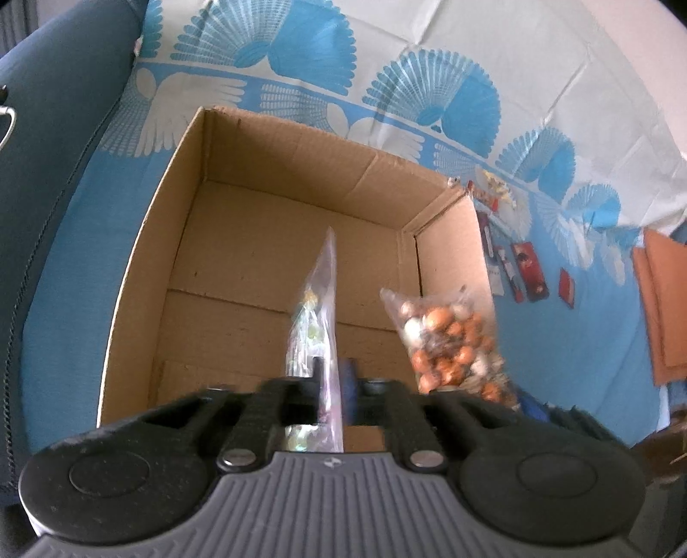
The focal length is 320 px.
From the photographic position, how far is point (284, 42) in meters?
0.356

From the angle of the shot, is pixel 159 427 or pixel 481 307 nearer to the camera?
pixel 159 427

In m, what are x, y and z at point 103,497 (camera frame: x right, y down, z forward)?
(-0.043, 0.039, 0.037)

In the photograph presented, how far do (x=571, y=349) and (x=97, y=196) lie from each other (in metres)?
0.801

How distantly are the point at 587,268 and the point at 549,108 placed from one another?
1.316 feet

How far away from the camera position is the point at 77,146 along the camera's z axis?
255mm

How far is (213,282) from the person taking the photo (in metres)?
0.282

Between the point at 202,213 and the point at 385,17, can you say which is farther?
the point at 385,17

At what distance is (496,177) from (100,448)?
0.673 m

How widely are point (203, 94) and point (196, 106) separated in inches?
0.95

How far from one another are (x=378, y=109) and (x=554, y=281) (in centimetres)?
46.9

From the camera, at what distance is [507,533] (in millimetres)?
35

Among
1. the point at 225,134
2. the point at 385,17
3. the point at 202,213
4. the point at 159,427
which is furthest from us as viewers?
the point at 385,17

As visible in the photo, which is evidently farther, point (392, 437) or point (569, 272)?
point (569, 272)

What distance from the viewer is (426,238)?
1.230 feet

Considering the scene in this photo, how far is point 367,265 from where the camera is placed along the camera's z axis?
1.159 feet

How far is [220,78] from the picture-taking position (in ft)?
1.210

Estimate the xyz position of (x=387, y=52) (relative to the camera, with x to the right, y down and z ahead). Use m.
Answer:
(0.079, -0.359, 0.386)

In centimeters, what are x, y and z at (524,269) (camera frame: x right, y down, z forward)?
(34.2, -3.2, 50.5)

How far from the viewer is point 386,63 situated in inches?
15.73

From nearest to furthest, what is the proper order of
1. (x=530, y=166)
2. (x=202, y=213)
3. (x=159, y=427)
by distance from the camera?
(x=159, y=427), (x=202, y=213), (x=530, y=166)

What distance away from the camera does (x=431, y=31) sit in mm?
359

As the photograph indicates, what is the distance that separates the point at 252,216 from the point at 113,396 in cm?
22.8
